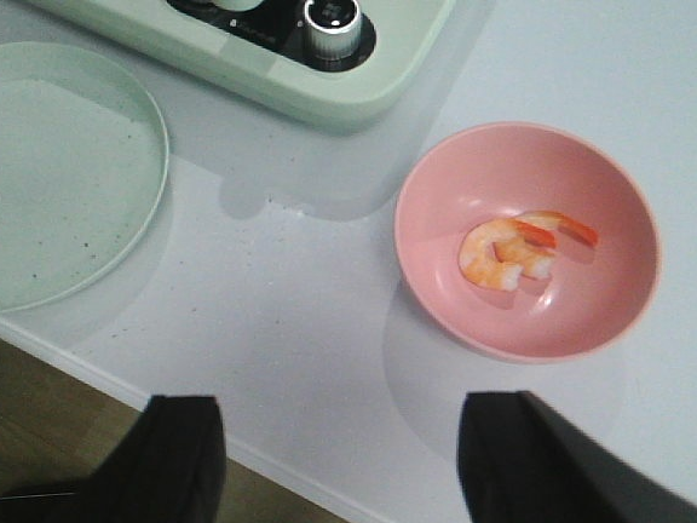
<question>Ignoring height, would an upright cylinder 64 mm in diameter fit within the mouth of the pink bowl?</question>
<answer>Yes</answer>
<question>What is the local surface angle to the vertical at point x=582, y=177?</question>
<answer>22°</answer>
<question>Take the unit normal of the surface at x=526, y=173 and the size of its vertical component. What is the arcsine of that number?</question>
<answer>28°</answer>
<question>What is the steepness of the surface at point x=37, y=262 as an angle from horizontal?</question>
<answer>1°</answer>
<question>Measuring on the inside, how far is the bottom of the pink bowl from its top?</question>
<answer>49 mm</answer>
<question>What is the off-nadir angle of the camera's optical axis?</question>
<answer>23°</answer>
